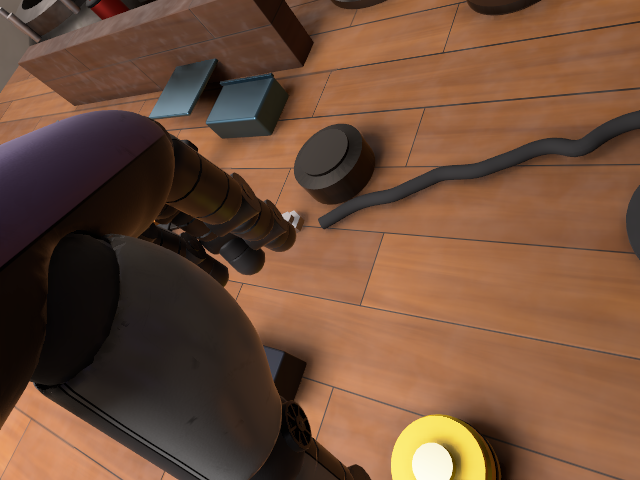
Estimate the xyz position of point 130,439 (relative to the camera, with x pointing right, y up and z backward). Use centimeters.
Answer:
(-5.1, -5.4, -13.2)

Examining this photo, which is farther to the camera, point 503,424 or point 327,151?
point 327,151

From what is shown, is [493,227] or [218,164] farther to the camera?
[218,164]

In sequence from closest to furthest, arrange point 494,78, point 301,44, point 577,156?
point 577,156 < point 494,78 < point 301,44

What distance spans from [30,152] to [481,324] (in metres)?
0.461

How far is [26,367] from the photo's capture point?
0.102 m

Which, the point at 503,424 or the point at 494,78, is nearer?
the point at 503,424

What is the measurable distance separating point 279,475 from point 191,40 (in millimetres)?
930

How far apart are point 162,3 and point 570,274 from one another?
85.6cm

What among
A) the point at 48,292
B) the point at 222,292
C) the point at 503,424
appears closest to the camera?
the point at 48,292

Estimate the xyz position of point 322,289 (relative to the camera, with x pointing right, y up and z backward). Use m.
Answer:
(0.003, -0.064, -0.633)

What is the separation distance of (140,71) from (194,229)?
3.032ft

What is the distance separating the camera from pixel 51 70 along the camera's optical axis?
1246mm

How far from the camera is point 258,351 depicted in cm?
15.0

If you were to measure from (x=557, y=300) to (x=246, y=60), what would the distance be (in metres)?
0.711

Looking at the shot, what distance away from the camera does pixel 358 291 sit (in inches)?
23.73

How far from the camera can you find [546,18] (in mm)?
648

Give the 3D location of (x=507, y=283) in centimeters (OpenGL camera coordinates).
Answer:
(19.6, -4.5, -51.1)

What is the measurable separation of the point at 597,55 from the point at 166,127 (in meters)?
0.815

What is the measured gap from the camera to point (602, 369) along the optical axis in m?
0.431

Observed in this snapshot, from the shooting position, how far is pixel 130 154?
0.539 feet

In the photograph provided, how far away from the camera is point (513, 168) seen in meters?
0.570

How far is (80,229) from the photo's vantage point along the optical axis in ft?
0.419
